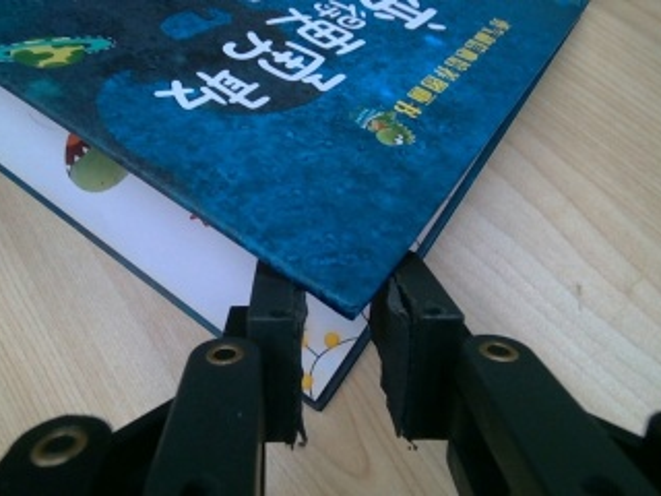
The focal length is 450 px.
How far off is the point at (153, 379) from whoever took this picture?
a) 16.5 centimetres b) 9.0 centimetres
a
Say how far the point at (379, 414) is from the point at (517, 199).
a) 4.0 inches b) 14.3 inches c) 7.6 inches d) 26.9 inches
a
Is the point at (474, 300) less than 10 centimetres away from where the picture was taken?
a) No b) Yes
a
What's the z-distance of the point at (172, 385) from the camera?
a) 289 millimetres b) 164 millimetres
b
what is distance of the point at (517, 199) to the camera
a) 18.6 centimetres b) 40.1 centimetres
a
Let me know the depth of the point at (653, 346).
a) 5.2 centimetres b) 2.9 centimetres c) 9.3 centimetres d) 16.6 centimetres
d
